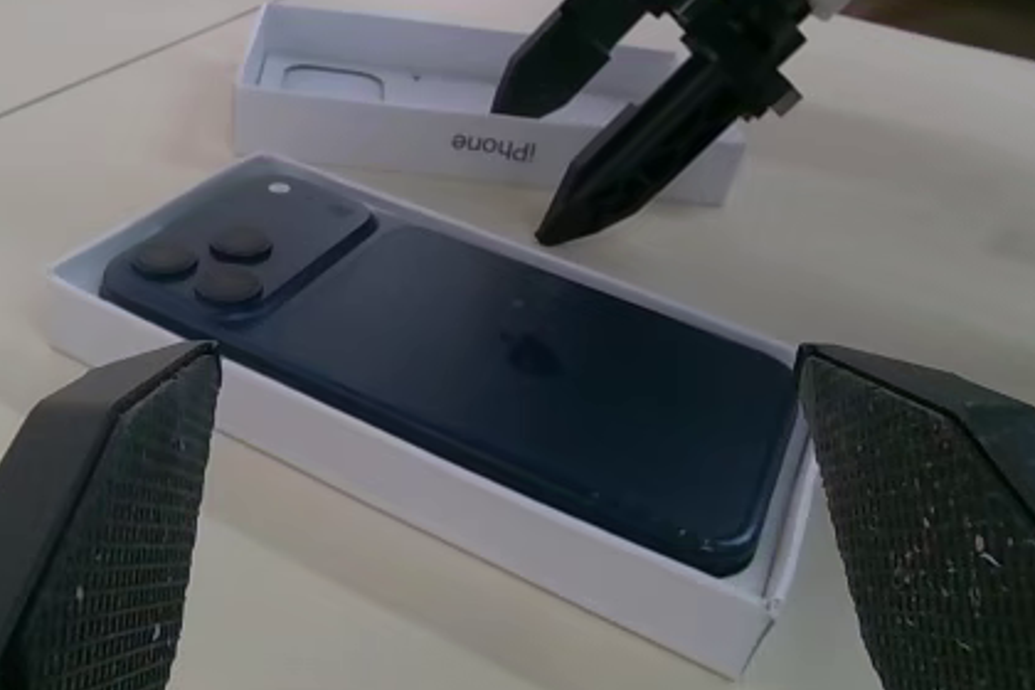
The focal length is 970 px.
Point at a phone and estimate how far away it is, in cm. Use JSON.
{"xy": [533, 353], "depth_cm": 22.5}
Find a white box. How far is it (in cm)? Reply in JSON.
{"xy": [713, 619], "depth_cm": 17.8}
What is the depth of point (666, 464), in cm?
19.6
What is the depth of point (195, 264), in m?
0.233
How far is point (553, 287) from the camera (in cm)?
25.4
